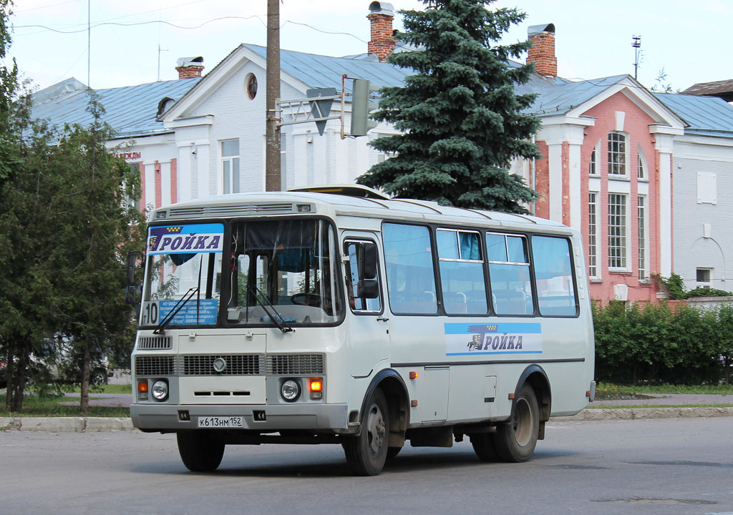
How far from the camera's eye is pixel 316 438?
11969mm

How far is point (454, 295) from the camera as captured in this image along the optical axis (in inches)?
544

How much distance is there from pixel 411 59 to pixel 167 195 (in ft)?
63.8

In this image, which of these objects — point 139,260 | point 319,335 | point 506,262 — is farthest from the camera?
point 139,260

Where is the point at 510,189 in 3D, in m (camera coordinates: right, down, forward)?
(3.42, -1.62, 29.05)

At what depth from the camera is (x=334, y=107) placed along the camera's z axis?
4047cm

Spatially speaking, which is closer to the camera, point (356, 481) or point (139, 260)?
point (356, 481)

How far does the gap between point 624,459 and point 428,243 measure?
3.62 m

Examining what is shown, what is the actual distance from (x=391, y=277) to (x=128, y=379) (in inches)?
972

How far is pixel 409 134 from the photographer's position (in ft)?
96.9

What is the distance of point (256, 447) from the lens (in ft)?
54.2

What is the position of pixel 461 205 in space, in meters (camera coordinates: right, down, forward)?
(2.24, -1.23, 29.00)

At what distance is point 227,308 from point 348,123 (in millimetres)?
27879

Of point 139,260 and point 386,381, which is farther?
point 139,260

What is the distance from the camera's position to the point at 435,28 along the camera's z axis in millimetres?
29297

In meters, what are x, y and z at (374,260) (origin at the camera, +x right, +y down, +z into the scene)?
(0.08, 0.03, 12.32)

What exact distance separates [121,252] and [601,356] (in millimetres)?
16522

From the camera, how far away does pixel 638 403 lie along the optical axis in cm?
2552

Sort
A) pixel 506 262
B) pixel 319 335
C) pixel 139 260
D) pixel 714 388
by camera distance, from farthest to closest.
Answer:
pixel 714 388
pixel 139 260
pixel 506 262
pixel 319 335

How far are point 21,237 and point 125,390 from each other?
41.3ft

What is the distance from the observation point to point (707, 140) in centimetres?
4988

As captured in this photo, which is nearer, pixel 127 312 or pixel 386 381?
pixel 386 381

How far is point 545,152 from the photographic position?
44.0 metres
